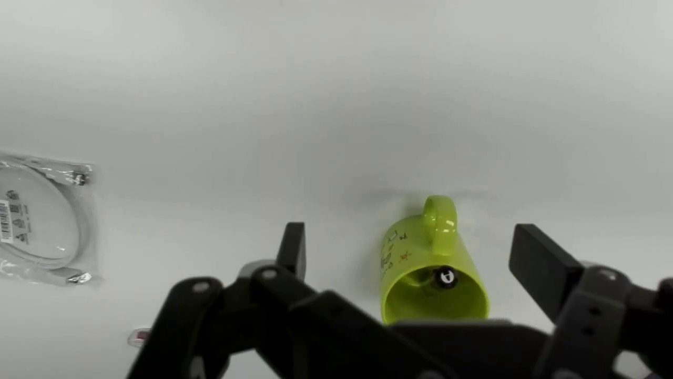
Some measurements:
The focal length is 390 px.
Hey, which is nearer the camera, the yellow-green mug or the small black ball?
The small black ball.
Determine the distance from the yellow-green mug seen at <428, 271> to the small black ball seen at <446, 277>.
10.4 centimetres.
